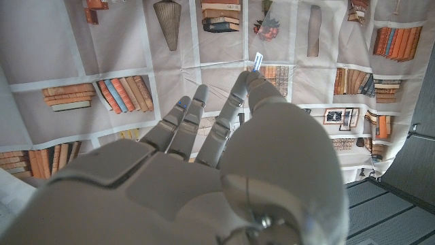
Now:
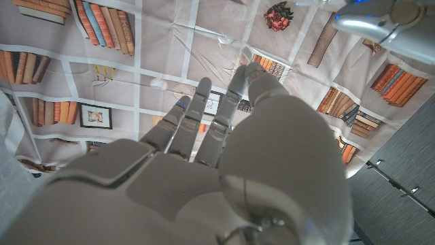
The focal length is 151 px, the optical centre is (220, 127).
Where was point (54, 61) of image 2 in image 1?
[85, 142]
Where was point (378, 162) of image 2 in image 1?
[414, 127]
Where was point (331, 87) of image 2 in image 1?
[337, 68]
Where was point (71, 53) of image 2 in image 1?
[98, 129]
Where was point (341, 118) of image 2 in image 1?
[360, 92]
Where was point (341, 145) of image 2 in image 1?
[374, 119]
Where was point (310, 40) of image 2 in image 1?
[301, 36]
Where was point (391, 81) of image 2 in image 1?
[389, 41]
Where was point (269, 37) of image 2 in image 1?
[265, 47]
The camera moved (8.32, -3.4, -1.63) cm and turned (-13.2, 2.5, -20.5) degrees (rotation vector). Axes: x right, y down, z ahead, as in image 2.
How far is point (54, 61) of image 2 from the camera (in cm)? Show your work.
Match in image 1: (85, 142)
Lens distortion: small, but non-square pixels can throw off triangulation
Depth ≈ 46.4 cm
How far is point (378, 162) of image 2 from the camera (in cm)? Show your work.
Match in image 1: (414, 127)
Lens distortion: small
With the camera's turn undone = (414, 127) rotated by (13.2, -2.5, 20.5) degrees = (388, 156)
Parallax in x = 388 - 378 = 10 px
Pixels from centre = 388 - 220 = 168 px
Depth = (focal length × move right - pixels from centre × move ahead) / parallax = (151 × 8.32 - 168 × (-1.63)) / 10 = (1256.32 - (-273.84)) / 10 = 1530.16 / 10 = 153.0 cm
